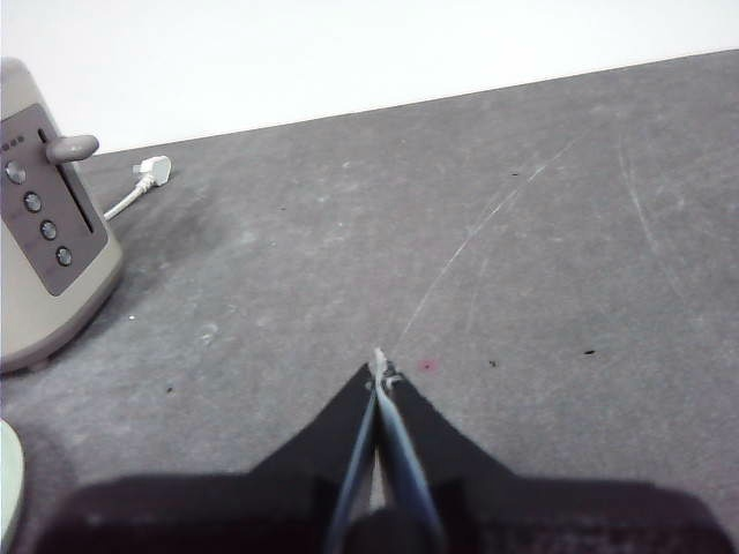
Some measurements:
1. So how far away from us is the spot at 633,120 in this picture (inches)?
I'd say 21.6 in.
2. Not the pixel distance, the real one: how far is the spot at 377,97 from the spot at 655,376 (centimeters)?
Roughly 58.8 cm in a straight line.
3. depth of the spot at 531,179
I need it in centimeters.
Maybe 47.8 cm.
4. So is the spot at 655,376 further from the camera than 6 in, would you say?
Yes.
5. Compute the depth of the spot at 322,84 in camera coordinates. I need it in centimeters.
That's 74.3 cm.
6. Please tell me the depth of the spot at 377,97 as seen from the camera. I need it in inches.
It's 29.5 in away.
